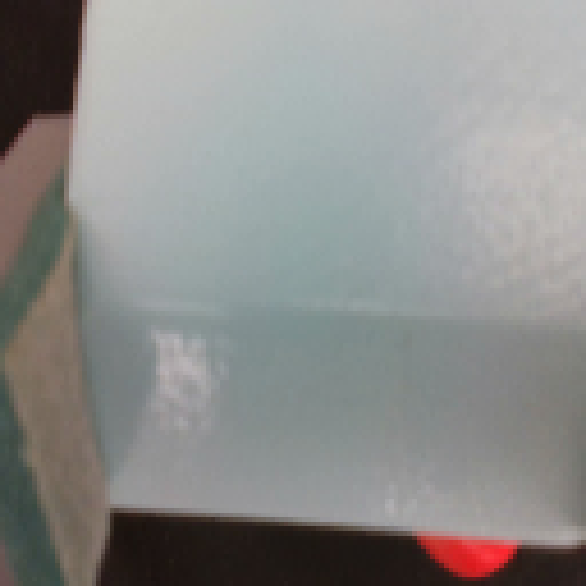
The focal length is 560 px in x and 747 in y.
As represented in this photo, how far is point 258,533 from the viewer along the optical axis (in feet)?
0.806

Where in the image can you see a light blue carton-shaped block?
[322, 254]

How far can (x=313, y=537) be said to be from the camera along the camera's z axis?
0.247 m

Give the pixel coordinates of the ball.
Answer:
[469, 556]

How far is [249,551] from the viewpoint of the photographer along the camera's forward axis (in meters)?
0.248
